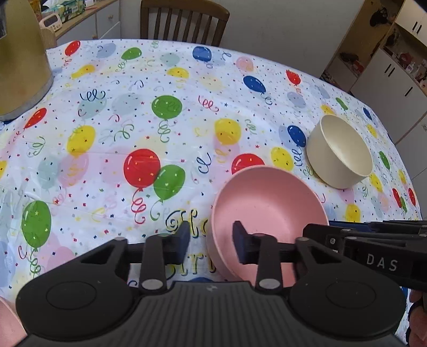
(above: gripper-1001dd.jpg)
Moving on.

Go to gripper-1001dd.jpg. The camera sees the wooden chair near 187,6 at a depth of sixty-nine centimetres.
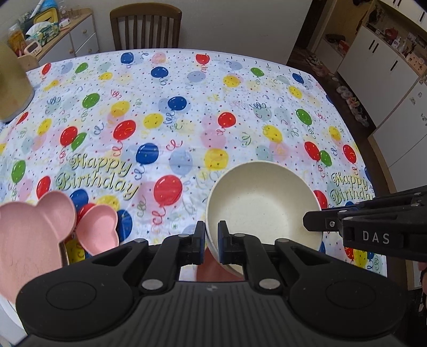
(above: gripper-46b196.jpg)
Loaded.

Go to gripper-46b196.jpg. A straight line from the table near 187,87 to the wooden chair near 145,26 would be eighty-eight centimetres long.
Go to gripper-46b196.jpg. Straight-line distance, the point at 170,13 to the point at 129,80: sixty-nine centimetres.
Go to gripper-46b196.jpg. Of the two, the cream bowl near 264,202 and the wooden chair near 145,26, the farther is the wooden chair.
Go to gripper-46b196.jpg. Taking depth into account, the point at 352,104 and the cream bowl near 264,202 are two hundred forty-two centimetres apart.
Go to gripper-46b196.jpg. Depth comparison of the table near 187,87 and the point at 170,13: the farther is the point at 170,13.
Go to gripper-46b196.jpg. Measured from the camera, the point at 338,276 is six centimetres away.
